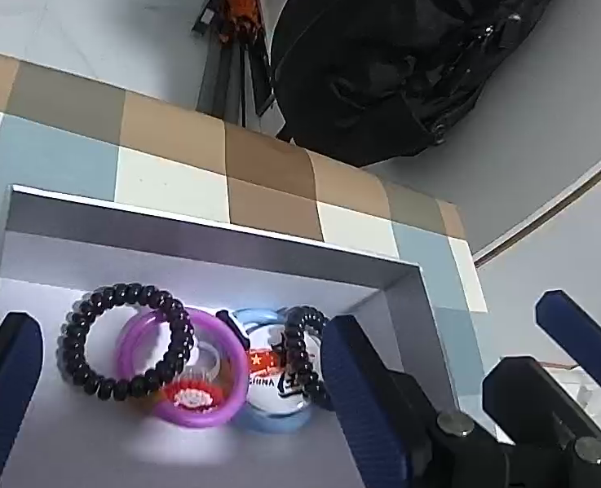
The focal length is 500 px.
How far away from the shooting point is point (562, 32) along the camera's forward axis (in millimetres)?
436

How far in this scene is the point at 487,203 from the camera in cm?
50.5

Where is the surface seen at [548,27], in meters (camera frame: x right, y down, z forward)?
(0.275, -0.213, 0.451)

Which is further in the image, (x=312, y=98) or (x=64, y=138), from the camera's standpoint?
(x=312, y=98)

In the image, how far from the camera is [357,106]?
0.51m

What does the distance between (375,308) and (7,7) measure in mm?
934

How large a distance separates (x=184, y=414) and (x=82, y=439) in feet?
0.13

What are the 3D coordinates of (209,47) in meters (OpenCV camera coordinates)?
(-0.193, -0.441, 1.056)

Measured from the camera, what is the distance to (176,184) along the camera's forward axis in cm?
25.4

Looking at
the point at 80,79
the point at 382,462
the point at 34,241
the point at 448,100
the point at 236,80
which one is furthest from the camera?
the point at 236,80

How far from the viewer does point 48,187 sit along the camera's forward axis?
207mm

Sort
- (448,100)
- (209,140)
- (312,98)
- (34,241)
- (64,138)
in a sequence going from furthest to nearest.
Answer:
1. (312,98)
2. (448,100)
3. (209,140)
4. (64,138)
5. (34,241)

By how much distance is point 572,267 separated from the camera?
0.57m

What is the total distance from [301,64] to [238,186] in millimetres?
318

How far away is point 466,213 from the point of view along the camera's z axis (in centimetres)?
52.7

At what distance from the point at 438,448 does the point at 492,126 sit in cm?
49.7

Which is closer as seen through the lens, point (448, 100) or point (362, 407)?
point (362, 407)

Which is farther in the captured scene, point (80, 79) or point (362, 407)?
point (80, 79)

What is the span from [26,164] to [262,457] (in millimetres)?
170

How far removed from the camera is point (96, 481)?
0.511 ft

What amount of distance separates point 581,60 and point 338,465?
1.393ft

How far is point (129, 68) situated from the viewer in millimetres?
888

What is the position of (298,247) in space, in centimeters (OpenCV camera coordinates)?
(-0.1, 0.1, 19.4)
